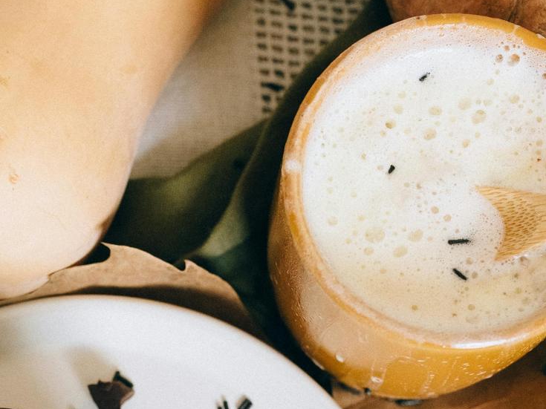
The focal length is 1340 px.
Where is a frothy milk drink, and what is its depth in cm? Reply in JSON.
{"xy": [436, 168], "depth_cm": 33.1}
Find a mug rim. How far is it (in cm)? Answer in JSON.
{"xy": [365, 307], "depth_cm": 31.5}
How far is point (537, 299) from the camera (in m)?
0.325
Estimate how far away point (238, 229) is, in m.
0.384
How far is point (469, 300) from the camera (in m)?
0.326
